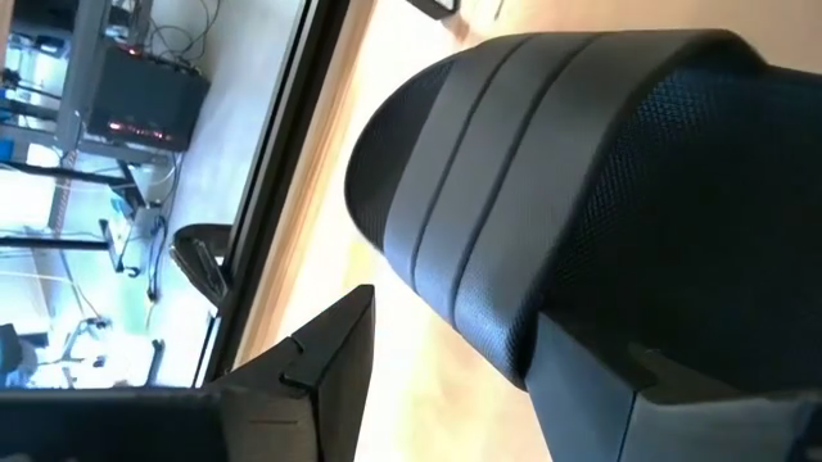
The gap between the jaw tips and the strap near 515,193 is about 3.4 cm.
